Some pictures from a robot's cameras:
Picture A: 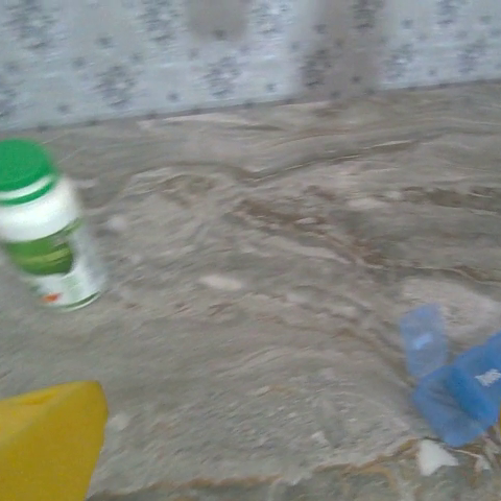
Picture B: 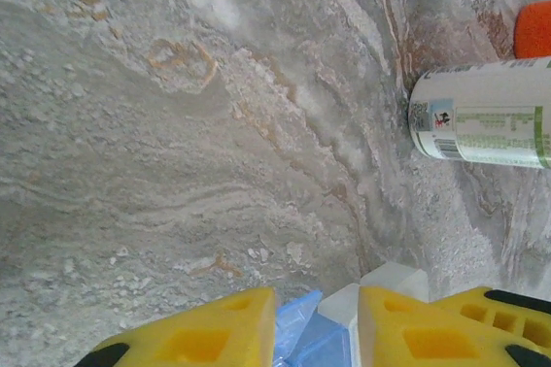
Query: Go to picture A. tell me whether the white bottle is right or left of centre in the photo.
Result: left
